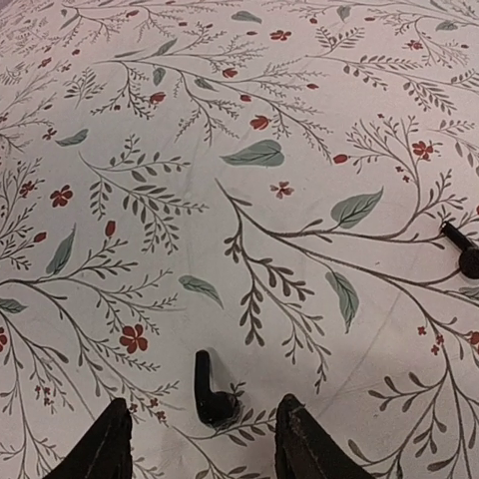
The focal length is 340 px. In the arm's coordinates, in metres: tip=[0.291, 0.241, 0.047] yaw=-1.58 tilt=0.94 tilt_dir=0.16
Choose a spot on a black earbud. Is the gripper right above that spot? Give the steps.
Black earbud: pixel (214, 396)
Going straight down, the gripper lands at: (221, 408)
Error right in the picture ≈ -0.003 m
Error up in the picture ≈ 0.005 m
Picture right, in the arm's axes = (cos(yaw), sin(yaw)) = (cos(-1.58), sin(-1.58)) = (-0.009, -1.000)
Picture up, in the arm's axes = (-sin(yaw), cos(yaw)) = (1.000, -0.009)
Move = error right × picture right + error up × picture up = -0.003 × (-0.009, -1.000) + 0.005 × (1.000, -0.009) = (0.005, 0.003) m
Goal = tip + move = (0.291, 0.241) + (0.005, 0.003) = (0.296, 0.244) m
Length of the move = √(0.005² + 0.003²) = 0.006 m
Lined up (within 0.02 m)? 0.006 < 0.02, so yes
